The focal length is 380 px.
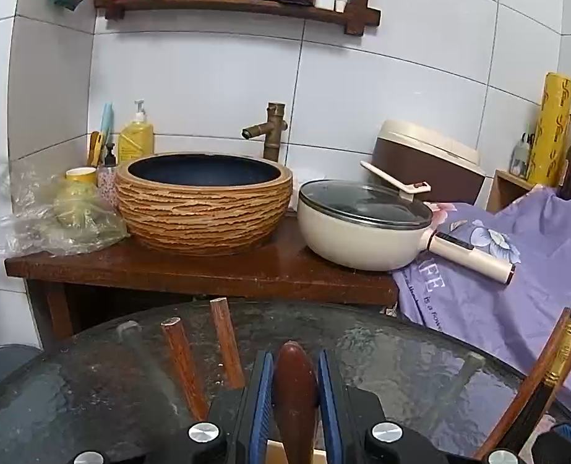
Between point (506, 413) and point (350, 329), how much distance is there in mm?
405

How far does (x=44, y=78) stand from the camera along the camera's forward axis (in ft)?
2.267

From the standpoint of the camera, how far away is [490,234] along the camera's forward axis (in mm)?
697

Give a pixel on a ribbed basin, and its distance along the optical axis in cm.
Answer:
(204, 206), 65.2 cm

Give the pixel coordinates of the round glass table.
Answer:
[51,404]

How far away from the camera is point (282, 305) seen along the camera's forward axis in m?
0.608

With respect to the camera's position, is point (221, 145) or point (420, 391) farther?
point (221, 145)

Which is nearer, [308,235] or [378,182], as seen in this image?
[308,235]

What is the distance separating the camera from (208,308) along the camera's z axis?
0.571 metres

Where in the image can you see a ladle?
[297, 404]

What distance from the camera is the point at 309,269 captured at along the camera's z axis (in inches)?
28.59

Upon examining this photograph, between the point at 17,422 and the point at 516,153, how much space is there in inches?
54.97

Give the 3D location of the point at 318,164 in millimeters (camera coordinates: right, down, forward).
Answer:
(94, -195, 1086)

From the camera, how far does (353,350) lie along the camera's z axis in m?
0.513

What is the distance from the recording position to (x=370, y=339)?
542 millimetres

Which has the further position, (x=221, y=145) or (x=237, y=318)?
(x=221, y=145)

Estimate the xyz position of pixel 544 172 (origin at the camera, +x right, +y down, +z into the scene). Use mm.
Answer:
(767, -194, 931)

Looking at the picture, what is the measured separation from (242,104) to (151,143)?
10.69 inches

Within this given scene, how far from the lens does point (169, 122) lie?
3.302 feet

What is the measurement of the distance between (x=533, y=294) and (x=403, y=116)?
25.29 inches

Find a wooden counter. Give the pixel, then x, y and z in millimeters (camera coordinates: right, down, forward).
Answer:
[200, 274], at (-152, 74, 659)

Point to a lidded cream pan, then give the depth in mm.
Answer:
(364,231), 673 mm
